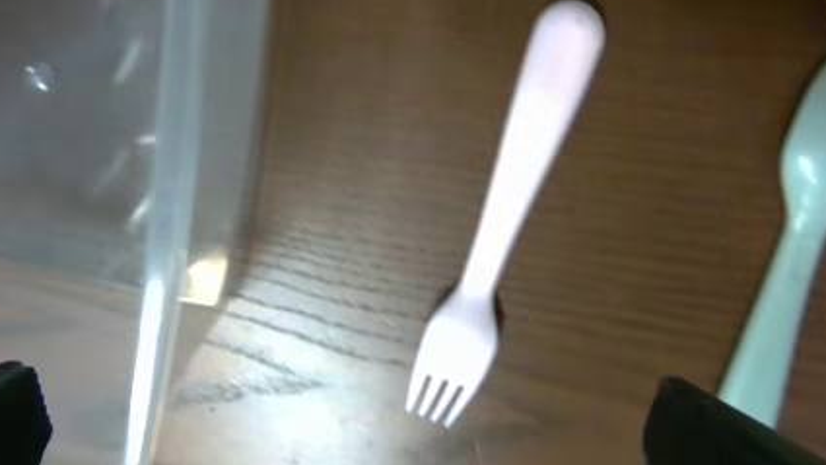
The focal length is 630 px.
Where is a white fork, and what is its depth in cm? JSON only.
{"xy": [568, 32], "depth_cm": 19.8}
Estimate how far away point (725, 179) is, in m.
0.206
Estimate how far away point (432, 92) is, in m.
0.216
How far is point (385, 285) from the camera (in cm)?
23.4
